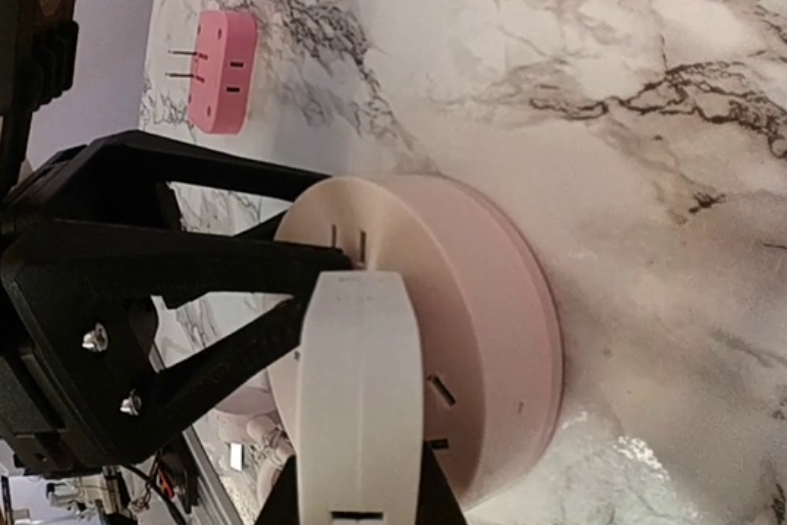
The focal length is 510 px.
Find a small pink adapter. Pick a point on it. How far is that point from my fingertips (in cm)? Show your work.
Where the fingertips would meet: at (345, 472), depth ≈ 9.4 cm
Small pink adapter: at (226, 40), depth ≈ 23.1 cm
Ahead = object depth - fingertip depth = 23.1 - 9.4 = 13.7 cm
Right of the fingertips ≈ -5.6 cm
Down from the fingertips ≈ -13.7 cm
Distance = √(ahead² + right² + down²) = √(13.7² + (-5.6)² + (-13.7)²) = 20.2 cm
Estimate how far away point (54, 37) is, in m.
0.12
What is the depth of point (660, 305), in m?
0.09
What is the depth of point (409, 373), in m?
0.07
